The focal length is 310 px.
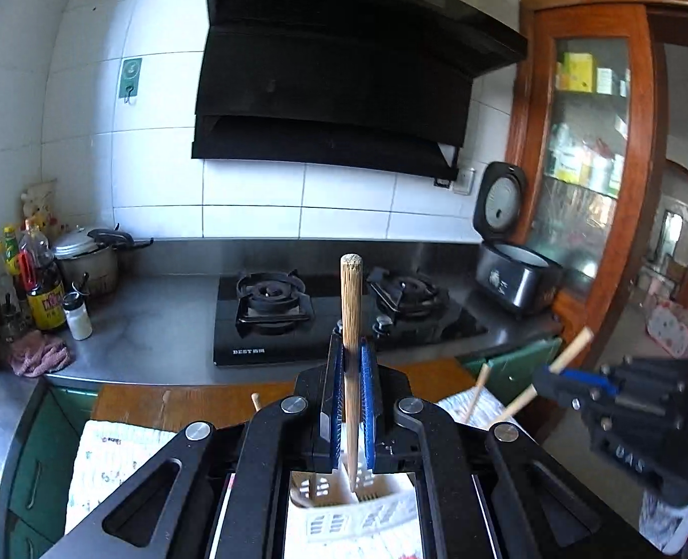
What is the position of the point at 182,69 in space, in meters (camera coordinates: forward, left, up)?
(0.684, 0.500, 0.631)

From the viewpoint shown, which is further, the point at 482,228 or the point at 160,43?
the point at 482,228

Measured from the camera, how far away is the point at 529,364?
0.86m

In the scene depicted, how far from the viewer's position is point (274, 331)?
752mm

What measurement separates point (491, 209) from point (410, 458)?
3.773ft

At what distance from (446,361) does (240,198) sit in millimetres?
775

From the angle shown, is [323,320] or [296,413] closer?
[296,413]

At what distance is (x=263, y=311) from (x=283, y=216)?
366mm

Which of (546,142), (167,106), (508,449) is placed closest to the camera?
(508,449)

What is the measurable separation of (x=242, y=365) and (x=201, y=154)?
0.60 m

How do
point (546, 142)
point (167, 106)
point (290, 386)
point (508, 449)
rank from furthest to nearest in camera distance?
point (546, 142)
point (167, 106)
point (290, 386)
point (508, 449)

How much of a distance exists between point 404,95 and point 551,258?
0.87m

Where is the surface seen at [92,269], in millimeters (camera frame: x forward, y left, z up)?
(663, 717, 19)

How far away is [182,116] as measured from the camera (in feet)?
2.48

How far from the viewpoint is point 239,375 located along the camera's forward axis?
0.59 metres

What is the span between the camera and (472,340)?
81.2cm

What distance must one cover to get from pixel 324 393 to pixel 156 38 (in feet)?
3.59

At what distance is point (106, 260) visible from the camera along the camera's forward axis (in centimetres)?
70.9

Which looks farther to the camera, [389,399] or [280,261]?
[280,261]

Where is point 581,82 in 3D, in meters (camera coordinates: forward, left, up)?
(0.752, -0.930, 0.766)

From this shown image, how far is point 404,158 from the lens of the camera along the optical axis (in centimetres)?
97.5

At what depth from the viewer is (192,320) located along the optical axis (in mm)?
729

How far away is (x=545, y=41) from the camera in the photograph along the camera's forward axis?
0.79 meters
